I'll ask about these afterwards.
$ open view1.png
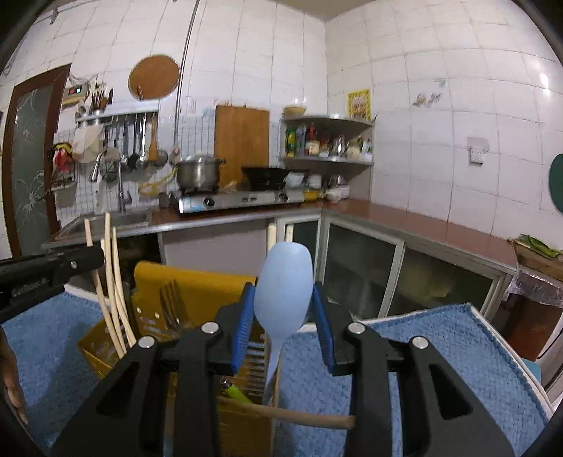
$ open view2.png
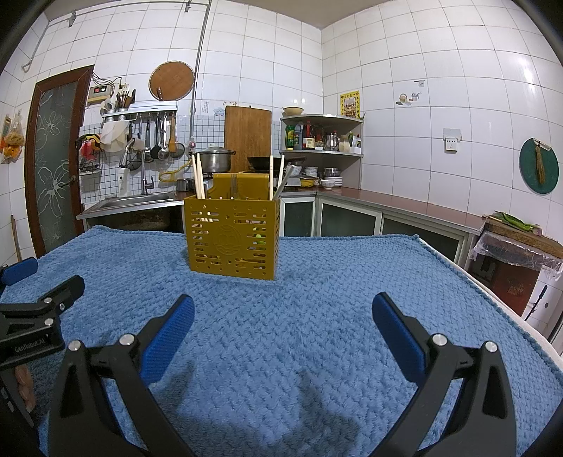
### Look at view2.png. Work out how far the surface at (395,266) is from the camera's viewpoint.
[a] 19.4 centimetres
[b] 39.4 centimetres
[b]

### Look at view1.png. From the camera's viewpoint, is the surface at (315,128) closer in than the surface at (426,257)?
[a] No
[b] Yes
[a]

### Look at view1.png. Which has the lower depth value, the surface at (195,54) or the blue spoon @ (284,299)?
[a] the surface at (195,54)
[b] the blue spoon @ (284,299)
[b]

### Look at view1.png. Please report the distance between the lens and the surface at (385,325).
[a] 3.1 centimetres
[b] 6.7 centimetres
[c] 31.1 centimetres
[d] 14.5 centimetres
[c]

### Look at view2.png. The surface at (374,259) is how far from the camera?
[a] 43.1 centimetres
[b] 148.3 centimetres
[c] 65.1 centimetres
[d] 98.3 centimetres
[a]

